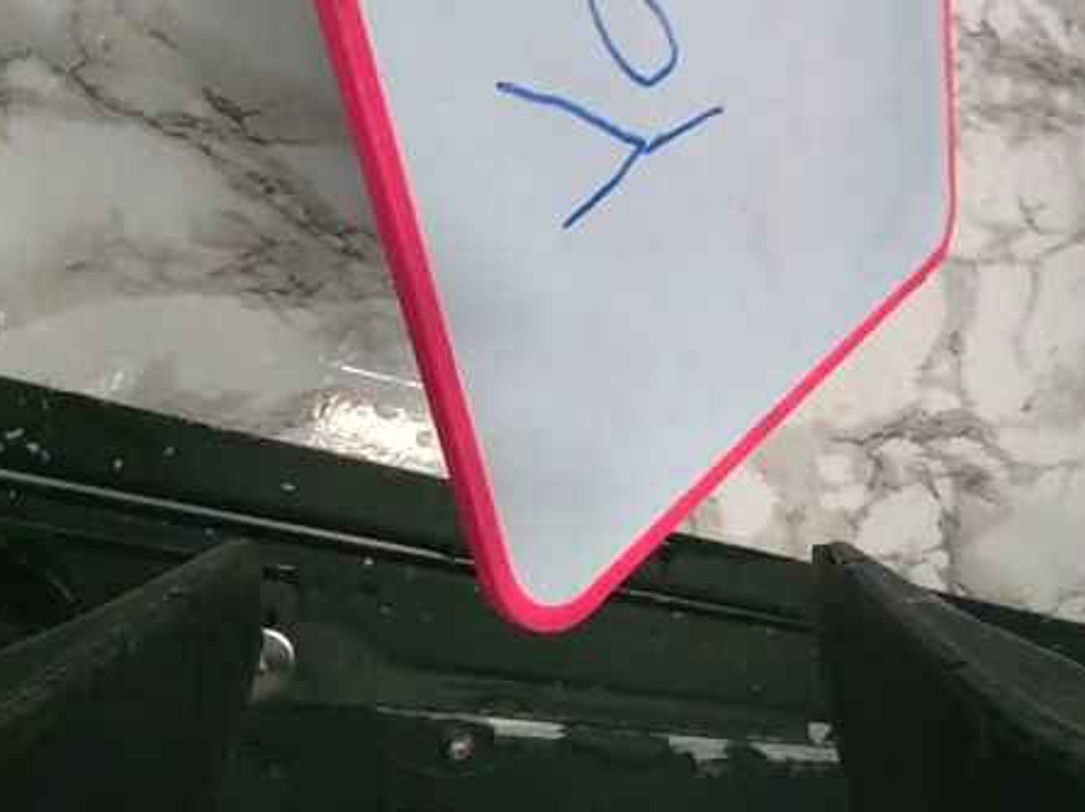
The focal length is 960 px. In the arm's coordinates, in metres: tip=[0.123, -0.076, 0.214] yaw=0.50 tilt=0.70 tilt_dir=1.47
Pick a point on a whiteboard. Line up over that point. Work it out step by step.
Whiteboard: pixel (645, 74)
Spot straight below the gripper: (452, 473)
Offset right in the image ≈ 0.061 m
Offset up in the image ≈ 0.076 m
Image right, in the arm's axes = (cos(yaw), sin(yaw)) = (cos(0.50), sin(0.50)) = (0.878, 0.479)
Image up, in the arm's axes = (-sin(yaw), cos(yaw)) = (-0.479, 0.878)
Move = offset right × image right + offset up × image up = 0.061 × (0.878, 0.479) + 0.076 × (-0.479, 0.878) = (0.017, 0.096) m
Target = tip + move = (0.123, -0.076) + (0.017, 0.096) = (0.140, 0.020) m
Distance to move = √(0.017² + 0.096²) = 0.097 m
Already lined up (within 0.02 m)? 0.097 ≥ 0.02, so no
